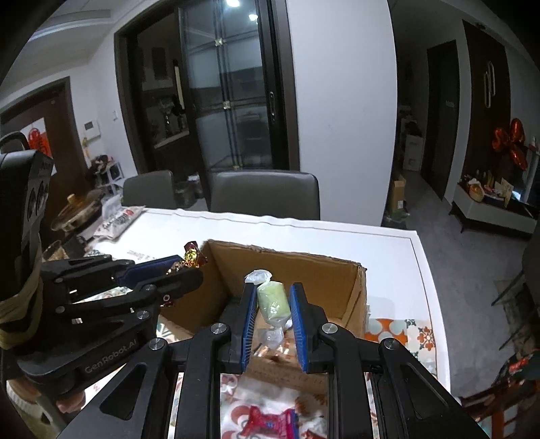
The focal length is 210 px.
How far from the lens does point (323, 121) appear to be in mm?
1050

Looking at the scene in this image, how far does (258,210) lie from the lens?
660 millimetres

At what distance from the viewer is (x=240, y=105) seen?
3.948 ft

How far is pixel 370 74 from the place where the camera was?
31.16 inches

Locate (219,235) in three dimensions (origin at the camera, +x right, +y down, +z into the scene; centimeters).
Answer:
(-15.2, 0.7, 57.4)

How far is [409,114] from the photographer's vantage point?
248.6 cm

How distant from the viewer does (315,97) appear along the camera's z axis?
97.3 cm

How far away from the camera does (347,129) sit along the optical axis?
1.039 metres

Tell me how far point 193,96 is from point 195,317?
1539 millimetres

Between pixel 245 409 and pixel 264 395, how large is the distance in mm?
38

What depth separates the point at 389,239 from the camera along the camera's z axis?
0.491 metres

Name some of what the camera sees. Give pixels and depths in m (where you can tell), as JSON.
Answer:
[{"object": "pale green wrapped candy", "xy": [272, 302], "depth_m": 0.115}, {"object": "white table", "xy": [388, 243], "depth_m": 0.480}, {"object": "red wrapped snack", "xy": [270, 422]}]

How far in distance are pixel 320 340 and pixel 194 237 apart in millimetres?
559

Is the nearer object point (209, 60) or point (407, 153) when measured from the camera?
point (209, 60)

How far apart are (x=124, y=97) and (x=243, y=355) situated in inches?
84.14

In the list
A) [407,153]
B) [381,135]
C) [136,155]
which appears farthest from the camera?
[407,153]

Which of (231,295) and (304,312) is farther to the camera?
(231,295)

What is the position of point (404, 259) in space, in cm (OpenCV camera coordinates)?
(31.7, 6.4, 43.1)
